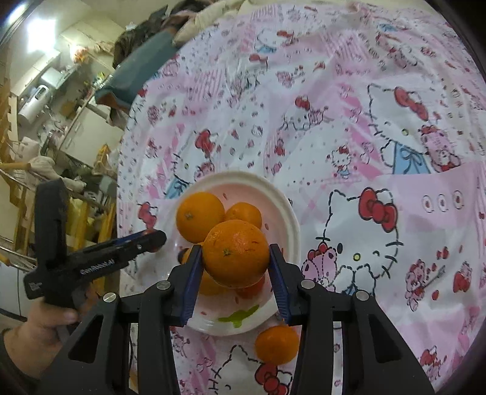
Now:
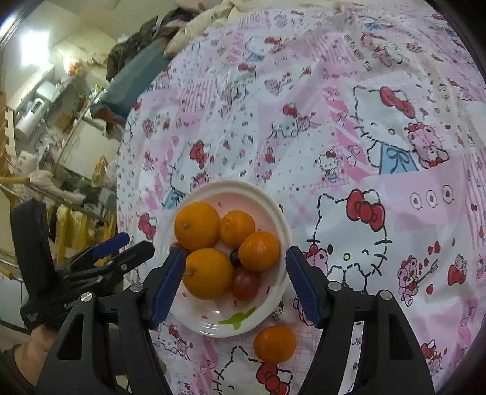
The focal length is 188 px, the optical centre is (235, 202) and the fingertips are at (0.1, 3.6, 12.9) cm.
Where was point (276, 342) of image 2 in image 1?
[279, 342]
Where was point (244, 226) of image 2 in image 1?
[250, 220]
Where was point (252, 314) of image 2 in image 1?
[255, 313]
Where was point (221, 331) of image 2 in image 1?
[220, 329]
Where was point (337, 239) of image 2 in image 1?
[348, 238]
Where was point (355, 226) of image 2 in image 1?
[367, 225]
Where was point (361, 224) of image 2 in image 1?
[373, 224]
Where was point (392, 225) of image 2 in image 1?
[404, 227]
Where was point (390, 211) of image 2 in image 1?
[402, 212]
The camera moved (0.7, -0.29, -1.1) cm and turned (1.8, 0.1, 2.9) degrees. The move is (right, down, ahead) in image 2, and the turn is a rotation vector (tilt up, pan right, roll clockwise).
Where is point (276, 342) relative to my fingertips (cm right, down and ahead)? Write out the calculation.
Match in image 1: (279, 342)
Lens distortion: too large to triangulate
Depth by eye ≈ 13.5 cm
Right of the camera ≈ 3.7 cm
Down from the camera ≈ 12.8 cm
From the fingertips = (right, down, depth) - fingertips = (3.7, 12.8, 13.5) - (0.1, 3.6, 12.9) = (3.6, 9.2, 0.6) cm
Would the fingertips close on that exact spot? no
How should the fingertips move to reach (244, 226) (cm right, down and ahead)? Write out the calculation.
Match in image 1: (250, 220)
Lens distortion: small
Without the rotation = (250, 220) rotated by (-1.8, -0.1, -2.9) degrees = (251, 225)
Disparity in x = 251 - 244 = 7 px, too small to triangulate
Depth by eye ≈ 20.4 cm
Right of the camera = (x - centre x) × depth / focal length = (244 - 235) × 20.4 / 188 = 1.0 cm
Down from the camera = (y - centre y) × depth / focal length = (226 - 202) × 20.4 / 188 = 2.6 cm
From the fingertips = (right, down, depth) - fingertips = (1.0, 2.6, 20.4) - (0.1, 3.6, 12.9) = (0.9, -1.0, 7.5) cm
Would the fingertips close on that exact spot? no
